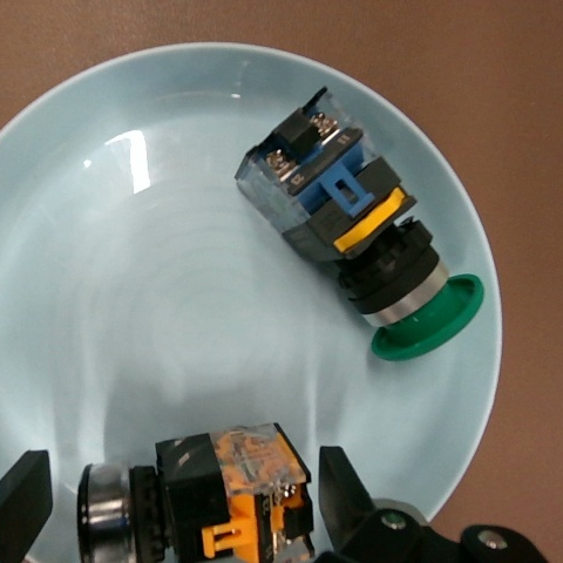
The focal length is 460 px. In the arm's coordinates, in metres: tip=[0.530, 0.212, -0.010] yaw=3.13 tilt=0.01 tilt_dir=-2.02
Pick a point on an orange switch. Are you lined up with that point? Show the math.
Orange switch: pixel (230, 494)
Where the gripper would land: (187, 458)
Error right in the picture: about 0.014 m
Error up in the picture: about 0.010 m (measured in the arm's xy plane; from this camera angle, the point appears below the landing spot)
Picture right, in the arm's axes = (cos(yaw), sin(yaw)) = (cos(3.13), sin(3.13)) = (-1.000, 0.012)
Picture up, in the arm's axes = (-sin(yaw), cos(yaw)) = (-0.012, -1.000)
Move = error right * picture right + error up * picture up = 0.014 * (-1.000, 0.012) + 0.010 * (-0.012, -1.000) = (-0.014, -0.010) m
Target = tip + move = (0.530, 0.212) + (-0.014, -0.010) = (0.516, 0.202) m
Distance to move = sqrt((-0.014)^2 + (-0.010)^2) = 0.017 m
Lined up (within 0.02 m)? 0.017 < 0.02, so yes
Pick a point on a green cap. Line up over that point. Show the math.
Green cap: pixel (431, 323)
Where the gripper would land: (187, 458)
Error right in the picture: about 0.074 m
Error up in the picture: about 0.052 m
Picture right, in the arm's axes = (cos(yaw), sin(yaw)) = (cos(3.13), sin(3.13)) = (-1.000, 0.012)
Picture up, in the arm's axes = (-sin(yaw), cos(yaw)) = (-0.012, -1.000)
Move = error right * picture right + error up * picture up = 0.074 * (-1.000, 0.012) + 0.052 * (-0.012, -1.000) = (-0.075, -0.051) m
Target = tip + move = (0.530, 0.212) + (-0.075, -0.051) = (0.455, 0.161) m
Distance to move = sqrt((-0.075)^2 + (-0.051)^2) = 0.091 m
Lined up before the move (within 0.02 m)? 0.091 >= 0.02, so no
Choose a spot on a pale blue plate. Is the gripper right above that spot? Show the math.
Pale blue plate: pixel (73, 270)
Where the gripper would land: (187, 458)
Error right in the picture: about -0.039 m
Error up in the picture: about 0.069 m
Picture right, in the arm's axes = (cos(yaw), sin(yaw)) = (cos(3.13), sin(3.13)) = (-1.000, 0.012)
Picture up, in the arm's axes = (-sin(yaw), cos(yaw)) = (-0.012, -1.000)
Move = error right * picture right + error up * picture up = -0.039 * (-1.000, 0.012) + 0.069 * (-0.012, -1.000) = (0.038, -0.069) m
Target = tip + move = (0.530, 0.212) + (0.038, -0.069) = (0.568, 0.143) m
Distance to move = sqrt(0.038^2 + (-0.069)^2) = 0.079 m
Lined up (within 0.02 m)? 0.079 >= 0.02, so no
